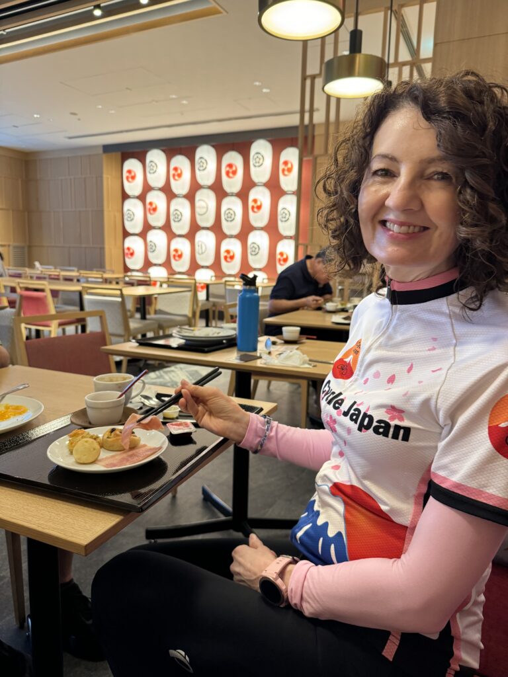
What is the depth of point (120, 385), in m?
1.161
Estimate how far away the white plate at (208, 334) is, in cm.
201.4
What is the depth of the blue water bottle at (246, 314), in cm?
186.7
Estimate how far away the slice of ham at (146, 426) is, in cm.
96.6
